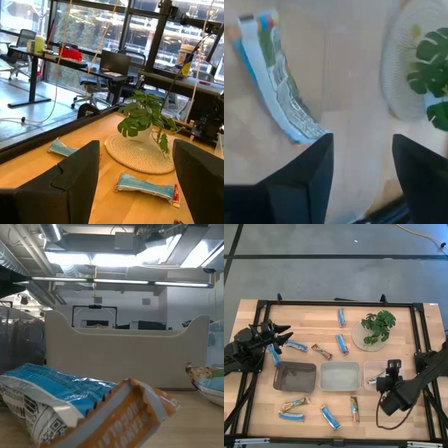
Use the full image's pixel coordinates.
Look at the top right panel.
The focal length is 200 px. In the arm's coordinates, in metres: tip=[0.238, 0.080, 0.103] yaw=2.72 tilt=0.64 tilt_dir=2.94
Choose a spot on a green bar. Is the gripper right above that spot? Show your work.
Green bar: pixel (275, 81)
Going straight down, the gripper lands at: (294, 113)
Gap right in the image ≈ -0.013 m
Gap up in the image ≈ 0.029 m
Image right, in the arm's axes = (cos(yaw), sin(yaw)) = (cos(2.72), sin(2.72)) = (-0.912, 0.409)
Image up, in the arm's axes = (-sin(yaw), cos(yaw)) = (-0.409, -0.912)
Move = gap right * image right + gap up * image up = -0.013 * (-0.912, 0.409) + 0.029 * (-0.409, -0.912) = (0.000, -0.032) m
New position = tip + move = (0.238, 0.080) + (0.000, -0.032) = (0.238, 0.048) m
Distance to move = sqrt(0.000^2 + (-0.032)^2) = 0.032 m
Lined up (within 0.02 m)? 0.032 >= 0.02, so no
